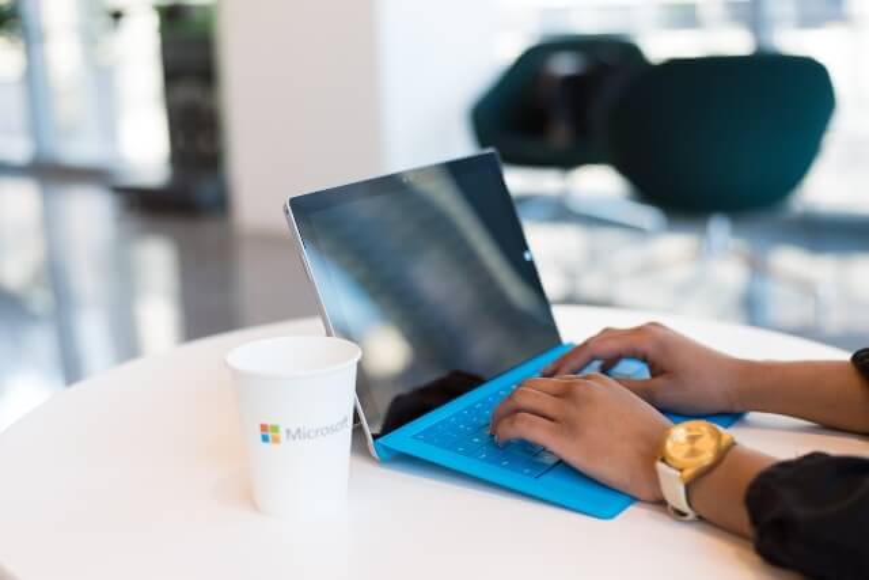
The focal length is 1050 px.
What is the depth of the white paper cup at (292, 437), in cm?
73.8
